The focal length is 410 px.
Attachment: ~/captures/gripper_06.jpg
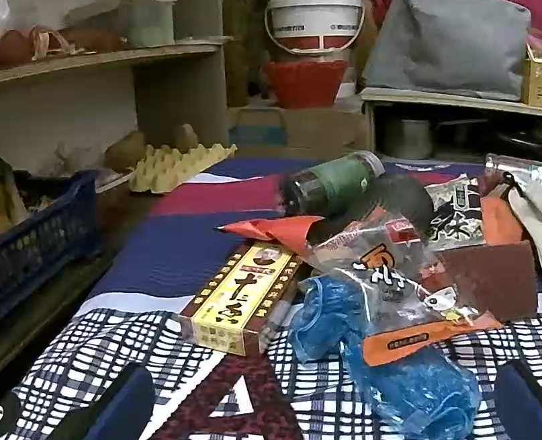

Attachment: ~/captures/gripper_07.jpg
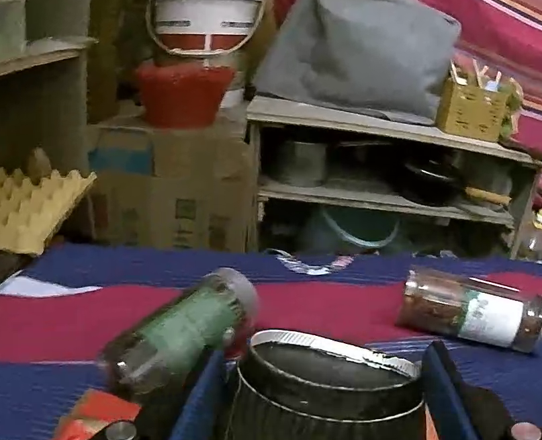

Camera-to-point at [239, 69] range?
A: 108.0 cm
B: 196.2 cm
A
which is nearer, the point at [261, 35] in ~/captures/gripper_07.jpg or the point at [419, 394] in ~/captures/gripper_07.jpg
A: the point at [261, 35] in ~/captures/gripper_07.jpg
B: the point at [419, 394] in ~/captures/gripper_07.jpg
B
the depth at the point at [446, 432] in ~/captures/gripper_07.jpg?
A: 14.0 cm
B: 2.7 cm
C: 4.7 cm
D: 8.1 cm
D
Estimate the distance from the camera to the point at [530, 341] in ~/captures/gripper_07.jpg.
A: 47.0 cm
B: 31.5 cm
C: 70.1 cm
B
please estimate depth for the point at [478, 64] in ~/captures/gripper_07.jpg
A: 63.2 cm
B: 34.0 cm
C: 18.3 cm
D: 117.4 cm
D
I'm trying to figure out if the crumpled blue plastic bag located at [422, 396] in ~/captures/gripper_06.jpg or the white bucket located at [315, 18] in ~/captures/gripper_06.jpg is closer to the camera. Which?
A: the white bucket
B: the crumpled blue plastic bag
B
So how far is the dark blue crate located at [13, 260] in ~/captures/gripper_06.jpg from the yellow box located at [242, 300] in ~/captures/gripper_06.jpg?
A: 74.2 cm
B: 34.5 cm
B
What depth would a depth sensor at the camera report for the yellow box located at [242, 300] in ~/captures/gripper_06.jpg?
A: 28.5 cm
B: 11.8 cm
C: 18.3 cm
A
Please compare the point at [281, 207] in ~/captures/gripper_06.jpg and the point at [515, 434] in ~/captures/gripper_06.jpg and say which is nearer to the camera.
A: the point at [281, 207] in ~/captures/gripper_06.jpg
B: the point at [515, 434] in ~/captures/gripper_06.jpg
B
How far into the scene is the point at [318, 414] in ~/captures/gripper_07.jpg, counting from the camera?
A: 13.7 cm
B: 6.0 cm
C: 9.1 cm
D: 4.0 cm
C
